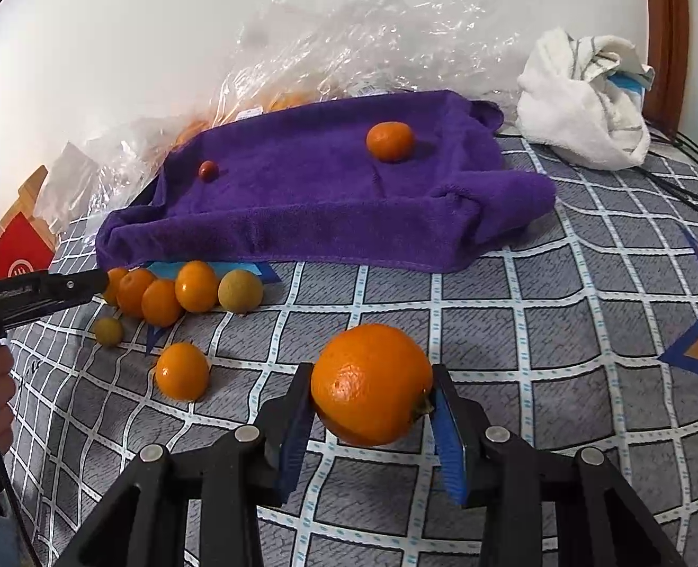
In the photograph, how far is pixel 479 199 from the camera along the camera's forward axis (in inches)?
6.12

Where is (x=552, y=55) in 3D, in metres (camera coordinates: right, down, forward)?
(0.184, -0.217, 0.204)

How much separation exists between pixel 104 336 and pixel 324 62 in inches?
16.43

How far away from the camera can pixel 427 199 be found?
0.164 meters

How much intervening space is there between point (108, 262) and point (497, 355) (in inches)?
13.50

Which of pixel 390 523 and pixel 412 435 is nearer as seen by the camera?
pixel 390 523

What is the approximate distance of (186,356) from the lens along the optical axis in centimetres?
15.4

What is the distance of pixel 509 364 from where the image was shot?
0.132m

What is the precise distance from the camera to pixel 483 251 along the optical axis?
0.178 metres

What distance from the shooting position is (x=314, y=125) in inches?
13.33

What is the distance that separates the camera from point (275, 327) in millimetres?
180

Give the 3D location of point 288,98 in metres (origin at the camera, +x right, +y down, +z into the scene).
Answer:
(-0.087, -0.255, 0.394)

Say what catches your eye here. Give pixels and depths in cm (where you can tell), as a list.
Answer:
- paler yellowish fruit (241, 290): 18.5 cm
- tiny red fruit (208, 170): 32.1 cm
- purple towel (323, 194)
- grey checked bedcover (551, 300): 14.4 cm
- crumpled white cloth (583, 104): 17.6 cm

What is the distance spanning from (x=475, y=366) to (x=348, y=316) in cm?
7.1

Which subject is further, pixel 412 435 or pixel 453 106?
pixel 453 106

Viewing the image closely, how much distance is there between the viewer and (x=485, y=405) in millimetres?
124

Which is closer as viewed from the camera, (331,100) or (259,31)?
(331,100)

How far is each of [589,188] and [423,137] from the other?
0.515 feet
